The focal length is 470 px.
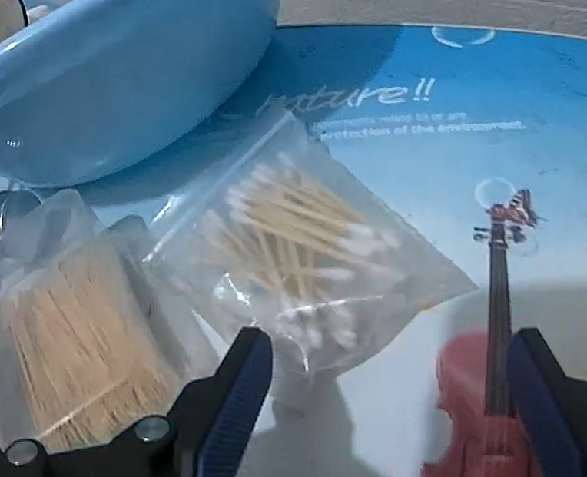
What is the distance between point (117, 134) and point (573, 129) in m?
0.19

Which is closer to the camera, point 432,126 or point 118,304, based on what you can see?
point 118,304

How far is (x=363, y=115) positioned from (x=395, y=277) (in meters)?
0.08

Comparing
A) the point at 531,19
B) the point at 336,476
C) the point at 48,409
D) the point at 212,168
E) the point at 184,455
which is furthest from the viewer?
the point at 531,19

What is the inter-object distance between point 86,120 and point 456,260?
144 millimetres

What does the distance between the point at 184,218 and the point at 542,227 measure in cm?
13.5

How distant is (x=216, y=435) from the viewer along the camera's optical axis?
0.250 feet

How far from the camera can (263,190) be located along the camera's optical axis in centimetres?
18.4

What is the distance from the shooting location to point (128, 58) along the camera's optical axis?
0.15 m

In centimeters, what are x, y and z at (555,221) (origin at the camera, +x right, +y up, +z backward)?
(9.1, 0.5, -14.6)

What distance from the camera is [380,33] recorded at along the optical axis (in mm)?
234

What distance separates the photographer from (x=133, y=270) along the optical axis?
0.578 ft

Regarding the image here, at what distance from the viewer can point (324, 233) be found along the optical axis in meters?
0.17

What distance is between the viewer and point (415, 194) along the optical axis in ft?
0.55

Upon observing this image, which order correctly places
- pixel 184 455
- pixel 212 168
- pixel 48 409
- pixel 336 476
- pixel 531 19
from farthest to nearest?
pixel 531 19 > pixel 212 168 > pixel 48 409 > pixel 336 476 > pixel 184 455

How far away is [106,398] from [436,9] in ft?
2.03

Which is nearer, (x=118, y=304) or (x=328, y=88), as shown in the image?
(x=118, y=304)

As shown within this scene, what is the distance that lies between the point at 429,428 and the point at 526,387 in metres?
0.04

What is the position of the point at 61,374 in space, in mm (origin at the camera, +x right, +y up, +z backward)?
(-82, -47, -145)

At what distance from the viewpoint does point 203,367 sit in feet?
0.48

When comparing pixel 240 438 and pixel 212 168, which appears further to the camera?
pixel 212 168

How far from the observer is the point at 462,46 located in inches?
8.40

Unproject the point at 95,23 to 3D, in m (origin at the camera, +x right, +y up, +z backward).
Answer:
(-0.060, 0.059, -0.117)
